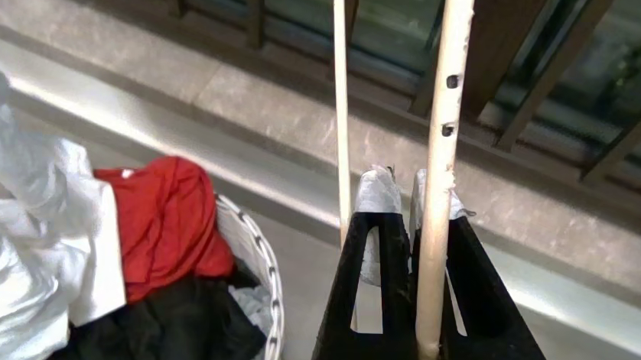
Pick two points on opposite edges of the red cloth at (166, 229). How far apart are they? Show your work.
Real size ≈ 13.0 cm
Edges: (150, 163), (179, 277)
Size in pixels = √((179 − 150)² + (277 − 163)²) = 118 px
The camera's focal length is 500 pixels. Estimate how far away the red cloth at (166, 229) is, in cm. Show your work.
Depth = focal length × real size ÷ size in pixels = 500 × 13.0 ÷ 118 = 55.1 cm
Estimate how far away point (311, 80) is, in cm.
71.6
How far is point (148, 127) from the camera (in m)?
0.88
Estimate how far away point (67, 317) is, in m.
0.43
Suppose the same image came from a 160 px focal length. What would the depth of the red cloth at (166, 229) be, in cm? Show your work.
Depth = focal length × real size ÷ size in pixels = 160 × 13.0 ÷ 118 = 17.6 cm
